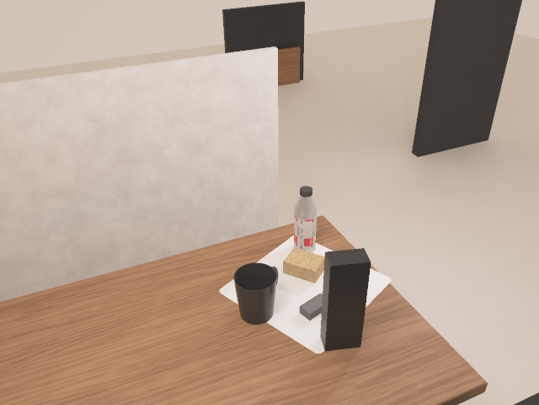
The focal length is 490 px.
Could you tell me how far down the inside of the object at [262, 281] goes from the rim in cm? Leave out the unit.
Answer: 9.7
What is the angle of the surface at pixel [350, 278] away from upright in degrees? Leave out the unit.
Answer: 0
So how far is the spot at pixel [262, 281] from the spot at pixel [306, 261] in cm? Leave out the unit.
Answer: 13.4
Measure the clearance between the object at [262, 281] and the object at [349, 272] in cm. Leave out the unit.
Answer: 10.2
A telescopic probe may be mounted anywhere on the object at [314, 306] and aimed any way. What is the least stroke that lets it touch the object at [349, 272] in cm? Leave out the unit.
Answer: 4.5
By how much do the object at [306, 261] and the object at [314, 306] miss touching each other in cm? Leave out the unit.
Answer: 5.1
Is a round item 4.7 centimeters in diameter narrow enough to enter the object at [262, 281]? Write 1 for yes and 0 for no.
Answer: 1
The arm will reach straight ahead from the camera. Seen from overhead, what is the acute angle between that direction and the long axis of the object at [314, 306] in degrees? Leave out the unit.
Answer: 50
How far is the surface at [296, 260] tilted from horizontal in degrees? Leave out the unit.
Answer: 1
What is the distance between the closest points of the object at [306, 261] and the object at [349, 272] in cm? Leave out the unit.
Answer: 15.5
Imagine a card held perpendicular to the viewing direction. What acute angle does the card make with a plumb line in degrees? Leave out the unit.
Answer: 32
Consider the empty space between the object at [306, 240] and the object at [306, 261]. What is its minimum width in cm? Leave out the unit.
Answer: 2.6
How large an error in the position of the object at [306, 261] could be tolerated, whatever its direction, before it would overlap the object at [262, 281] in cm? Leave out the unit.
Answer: 6.8
